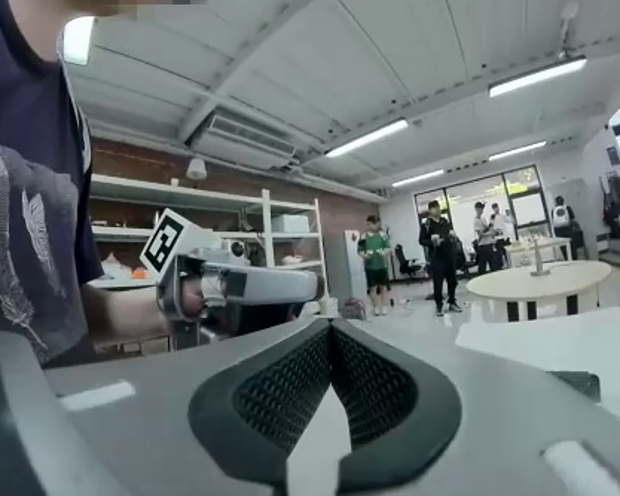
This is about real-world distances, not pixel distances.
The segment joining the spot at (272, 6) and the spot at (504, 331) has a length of 2.3 m.
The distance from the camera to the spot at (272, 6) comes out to 1.0 m.
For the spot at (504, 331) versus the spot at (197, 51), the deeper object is the spot at (197, 51).
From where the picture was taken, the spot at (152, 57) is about 1.3 m away.
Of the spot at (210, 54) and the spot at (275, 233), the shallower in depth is the spot at (210, 54).
